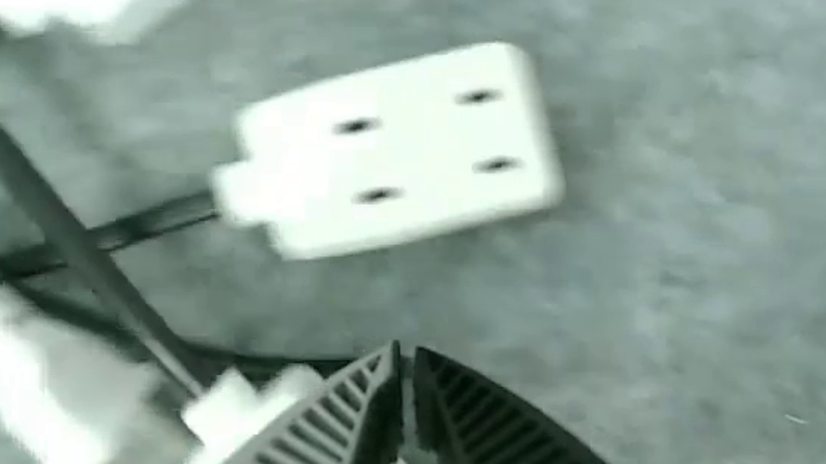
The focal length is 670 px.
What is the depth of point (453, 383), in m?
0.11
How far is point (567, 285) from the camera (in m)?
0.14
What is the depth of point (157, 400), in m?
0.13
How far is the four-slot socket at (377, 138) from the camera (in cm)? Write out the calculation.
True size ≈ 3.1 cm
Edge pixels: (361, 71), (403, 244)
Apparent size = √((403 - 361)² + (244 - 71)²) = 178 px
Depth = focal length · true size / apparent size = 670 · 3.1 / 178 = 11.7 cm
